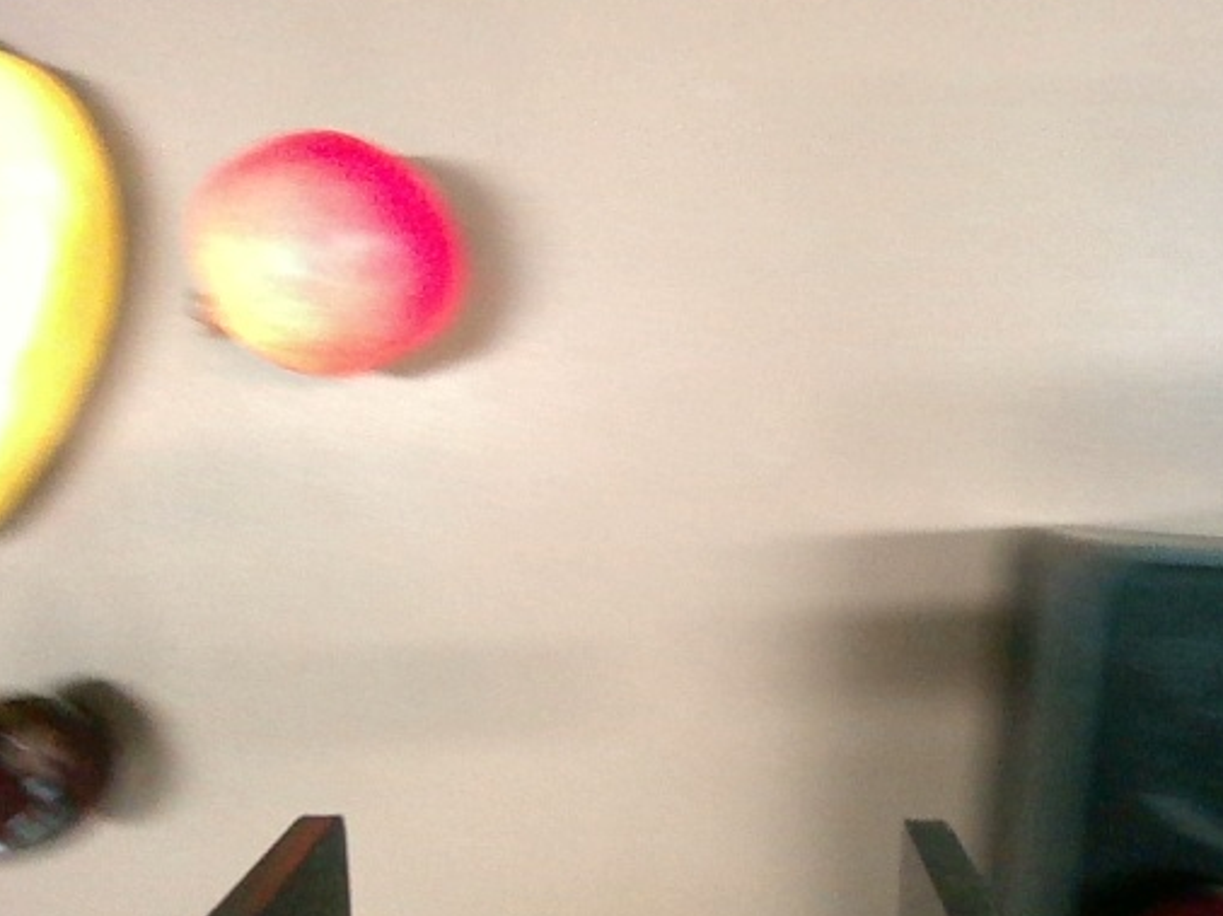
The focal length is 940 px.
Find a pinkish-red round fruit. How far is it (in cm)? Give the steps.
Position in the image: (322, 245)
Opposite edges: (187, 252), (462, 252)
Size in pixels = 462 - 187 = 275 px
True size ≈ 8.1 cm
Depth = focal length · true size / size in pixels = 940 · 8.1 / 275 = 27.7 cm
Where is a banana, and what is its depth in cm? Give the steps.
Position in the image: (10, 370)
Opposite edges: (1, 524), (29, 60)
Size in pixels = √((29 - 1)² + (524 - 60)²) = 465 px
True size ≈ 17.1 cm
Depth = focal length · true size / size in pixels = 940 · 17.1 / 465 = 34.6 cm
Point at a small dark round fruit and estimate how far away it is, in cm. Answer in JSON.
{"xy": [22, 769], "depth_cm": 32.7}
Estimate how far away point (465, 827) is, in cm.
36.2
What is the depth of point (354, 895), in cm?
37.1
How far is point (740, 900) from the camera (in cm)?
35.3
